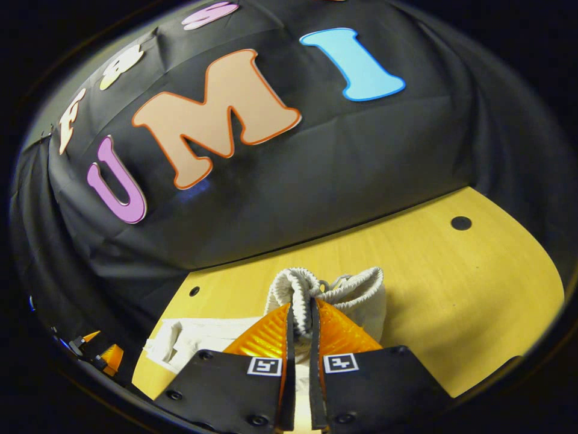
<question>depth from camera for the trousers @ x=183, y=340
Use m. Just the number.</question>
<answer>0.371</answer>
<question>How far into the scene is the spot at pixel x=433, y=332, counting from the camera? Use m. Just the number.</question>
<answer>0.181</answer>
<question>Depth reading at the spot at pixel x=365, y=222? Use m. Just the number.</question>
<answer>0.550</answer>
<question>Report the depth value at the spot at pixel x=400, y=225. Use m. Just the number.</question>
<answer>0.468</answer>
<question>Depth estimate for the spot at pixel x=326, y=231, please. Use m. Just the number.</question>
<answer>0.559</answer>
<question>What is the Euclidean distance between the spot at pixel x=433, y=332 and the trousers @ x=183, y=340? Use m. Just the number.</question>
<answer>0.582</answer>
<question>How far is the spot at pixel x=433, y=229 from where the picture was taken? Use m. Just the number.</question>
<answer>0.383</answer>
